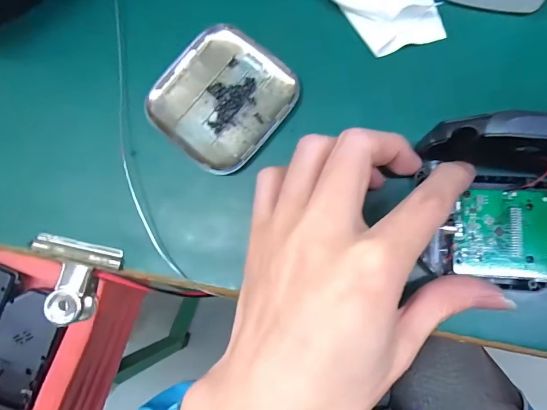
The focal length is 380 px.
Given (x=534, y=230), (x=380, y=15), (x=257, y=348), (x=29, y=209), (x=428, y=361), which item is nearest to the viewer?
(x=257, y=348)

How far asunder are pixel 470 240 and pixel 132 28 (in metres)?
0.23

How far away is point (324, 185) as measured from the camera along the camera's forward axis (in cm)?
15.7

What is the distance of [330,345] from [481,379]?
0.32 m

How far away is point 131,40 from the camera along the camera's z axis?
0.784ft

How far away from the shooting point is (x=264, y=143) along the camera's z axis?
0.699ft

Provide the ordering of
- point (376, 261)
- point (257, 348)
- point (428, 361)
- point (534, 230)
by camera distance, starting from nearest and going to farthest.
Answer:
point (376, 261), point (257, 348), point (534, 230), point (428, 361)

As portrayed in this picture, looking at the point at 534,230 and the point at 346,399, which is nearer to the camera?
the point at 346,399

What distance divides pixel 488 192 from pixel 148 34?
8.42 inches

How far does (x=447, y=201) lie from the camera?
0.512 feet

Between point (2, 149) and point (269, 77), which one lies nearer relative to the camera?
point (269, 77)

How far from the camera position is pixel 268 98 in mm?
218

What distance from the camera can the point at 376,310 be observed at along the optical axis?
0.13 m

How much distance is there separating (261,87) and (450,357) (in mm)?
313

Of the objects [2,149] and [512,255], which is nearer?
[512,255]

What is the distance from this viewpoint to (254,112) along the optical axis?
21.8cm

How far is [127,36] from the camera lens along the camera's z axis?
238mm

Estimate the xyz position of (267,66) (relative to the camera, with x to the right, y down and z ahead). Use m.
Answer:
(-0.002, -0.078, 0.217)

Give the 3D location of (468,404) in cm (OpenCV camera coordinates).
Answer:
(18.6, 18.9, 33.9)

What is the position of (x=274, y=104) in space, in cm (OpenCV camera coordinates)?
(0.2, -5.7, 21.7)

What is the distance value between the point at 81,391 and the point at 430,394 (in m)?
0.38

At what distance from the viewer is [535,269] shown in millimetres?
175

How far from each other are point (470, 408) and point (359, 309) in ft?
1.00
